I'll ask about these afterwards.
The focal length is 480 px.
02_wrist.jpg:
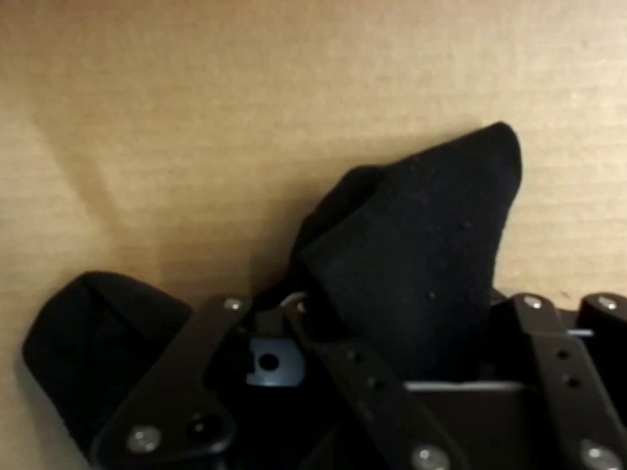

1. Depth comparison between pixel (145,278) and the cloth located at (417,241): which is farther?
Pixel (145,278)
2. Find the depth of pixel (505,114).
6.4 inches
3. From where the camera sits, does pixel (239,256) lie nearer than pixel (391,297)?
No
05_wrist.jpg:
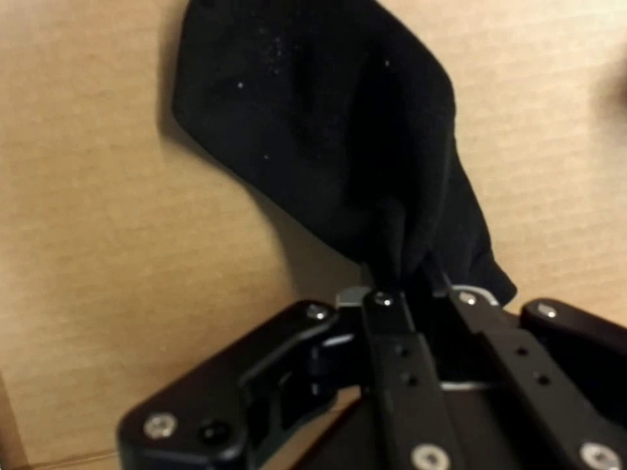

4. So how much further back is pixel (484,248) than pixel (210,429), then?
4.3 inches
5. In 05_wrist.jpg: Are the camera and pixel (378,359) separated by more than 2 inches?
Yes
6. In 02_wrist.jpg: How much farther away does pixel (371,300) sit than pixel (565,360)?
1.2 inches
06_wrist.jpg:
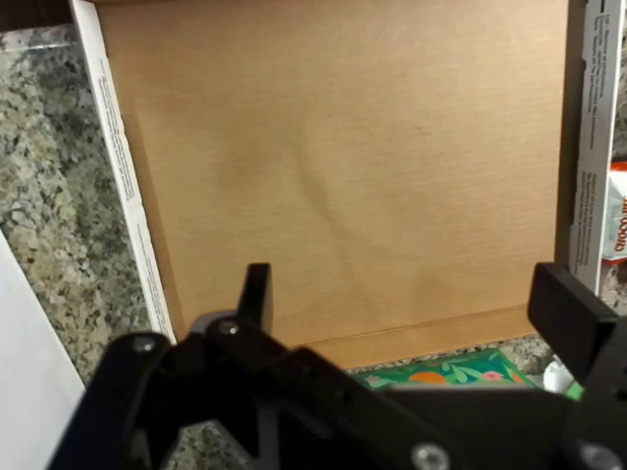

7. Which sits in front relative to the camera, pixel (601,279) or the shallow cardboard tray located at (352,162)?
The shallow cardboard tray located at (352,162)
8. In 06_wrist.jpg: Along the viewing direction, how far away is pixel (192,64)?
14.6 inches
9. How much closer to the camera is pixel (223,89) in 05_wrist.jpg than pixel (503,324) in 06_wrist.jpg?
11.8 inches
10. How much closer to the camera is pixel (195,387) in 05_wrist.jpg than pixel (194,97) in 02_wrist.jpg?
2.5 inches
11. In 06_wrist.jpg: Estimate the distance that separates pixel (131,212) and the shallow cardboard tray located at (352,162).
7.4 inches
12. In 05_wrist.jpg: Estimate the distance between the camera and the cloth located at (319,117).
7.0 inches
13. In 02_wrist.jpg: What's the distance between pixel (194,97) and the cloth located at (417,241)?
3.4 inches
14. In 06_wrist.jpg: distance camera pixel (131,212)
15.1 inches
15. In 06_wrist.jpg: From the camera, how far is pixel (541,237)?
18.4 inches
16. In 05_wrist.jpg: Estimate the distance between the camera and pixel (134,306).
7.7 inches
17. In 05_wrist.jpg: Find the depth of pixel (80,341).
7.7 inches
